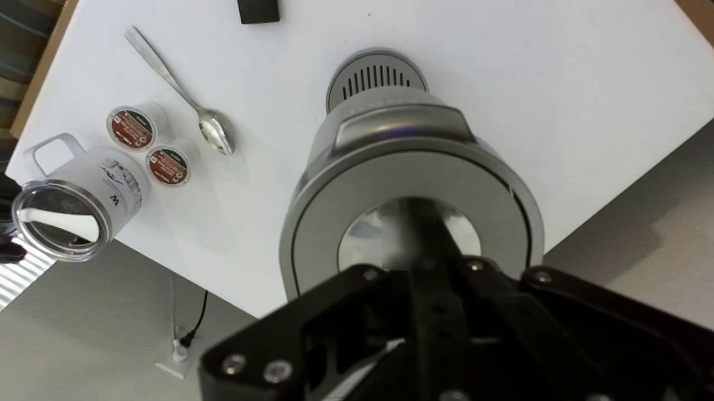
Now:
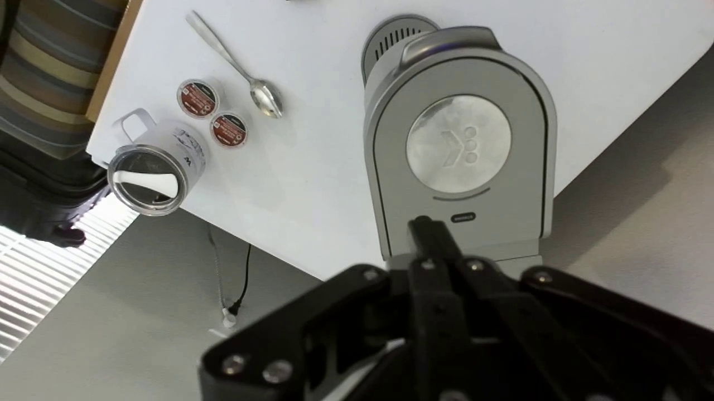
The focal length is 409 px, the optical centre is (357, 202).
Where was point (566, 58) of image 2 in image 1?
[558, 113]
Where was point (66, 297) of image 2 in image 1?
out of view
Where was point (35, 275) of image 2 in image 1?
out of view
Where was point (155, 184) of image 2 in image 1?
[71, 225]
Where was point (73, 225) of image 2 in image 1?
[12, 239]
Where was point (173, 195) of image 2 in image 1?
[93, 239]
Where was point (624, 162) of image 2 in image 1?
[613, 219]
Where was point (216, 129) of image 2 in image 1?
[153, 164]
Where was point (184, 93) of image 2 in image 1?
[115, 122]
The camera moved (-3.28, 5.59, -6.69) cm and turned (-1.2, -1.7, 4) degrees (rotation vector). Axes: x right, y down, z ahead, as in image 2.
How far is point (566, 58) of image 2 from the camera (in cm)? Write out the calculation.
Same point in image 1: (558, 113)
Lens distortion: small
Corrected for the turn = (558, 113) rotated by (1.2, 1.7, -4) degrees = (567, 88)
Disparity in y = 88 − 58 = 30 px
Pixels from centre = 88 − 202 = -114 px
Depth = (focal length × move down − pixels from centre × move ahead) / disparity = (409 × 5.59 − (-114) × (-6.69)) / 30 = (2286.31 − 762.66) / 30 = 1523.65 / 30 = 50.8 cm
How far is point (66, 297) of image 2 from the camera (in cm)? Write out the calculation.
Same point in image 1: out of view, so can't triangulate
Depth ≈ 80.8 cm
